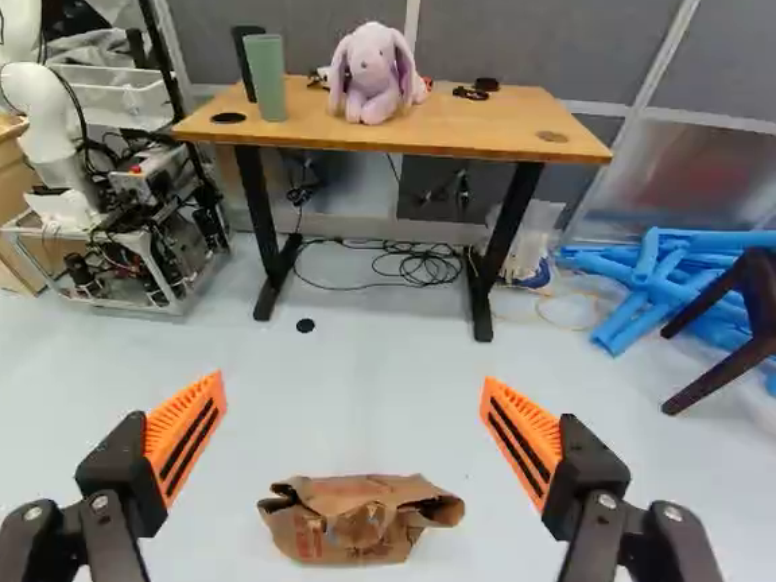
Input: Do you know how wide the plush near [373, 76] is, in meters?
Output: Close to 0.235 m.
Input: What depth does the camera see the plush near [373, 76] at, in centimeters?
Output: Close to 77.0 cm.
